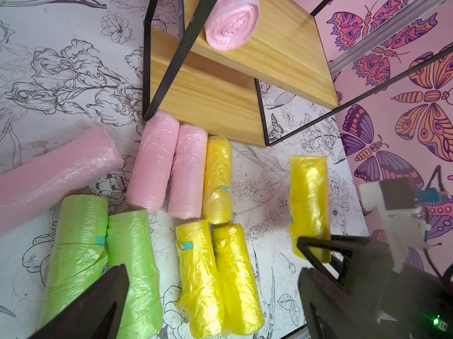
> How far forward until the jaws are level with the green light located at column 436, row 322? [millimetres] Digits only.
34
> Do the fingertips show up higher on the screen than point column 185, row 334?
yes
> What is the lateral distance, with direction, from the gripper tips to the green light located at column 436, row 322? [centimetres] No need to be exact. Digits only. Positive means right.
20
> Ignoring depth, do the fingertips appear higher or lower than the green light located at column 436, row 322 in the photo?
higher
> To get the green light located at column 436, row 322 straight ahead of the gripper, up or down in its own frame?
down
